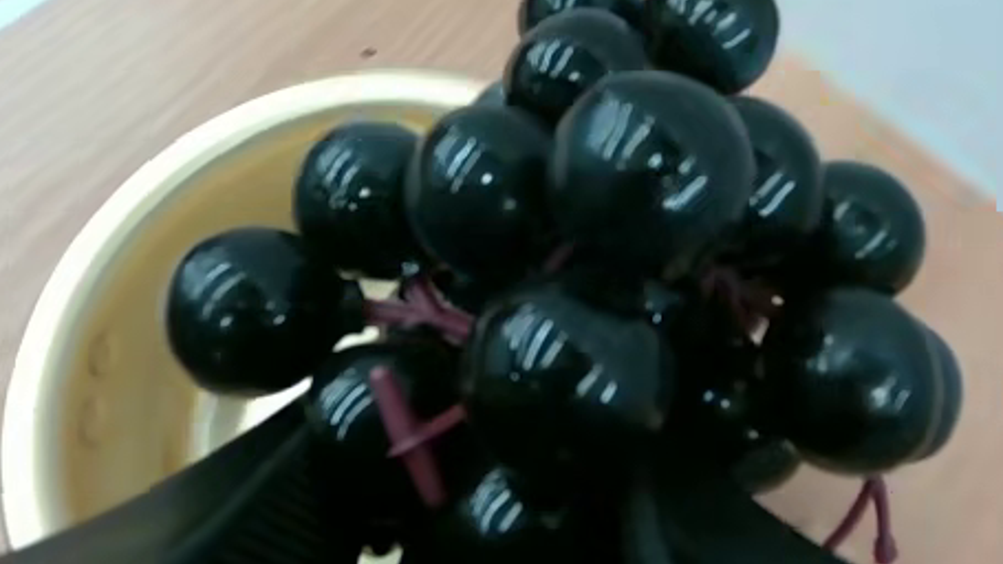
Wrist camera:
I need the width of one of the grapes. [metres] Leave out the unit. 0.023
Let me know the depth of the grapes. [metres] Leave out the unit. 0.092
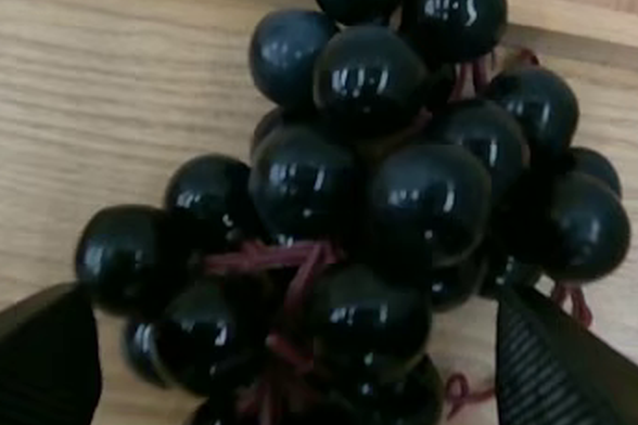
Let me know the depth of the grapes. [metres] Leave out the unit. 0.115
